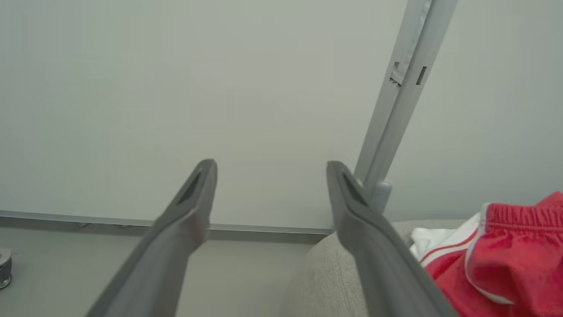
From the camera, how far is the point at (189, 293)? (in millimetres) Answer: 606 millimetres
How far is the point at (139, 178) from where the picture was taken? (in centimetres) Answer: 59.2 centimetres
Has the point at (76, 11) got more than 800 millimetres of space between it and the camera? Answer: no
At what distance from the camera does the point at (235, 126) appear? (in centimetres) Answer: 54.9 centimetres
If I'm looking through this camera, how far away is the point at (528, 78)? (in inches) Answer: 22.1 inches
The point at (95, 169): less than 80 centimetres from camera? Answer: yes
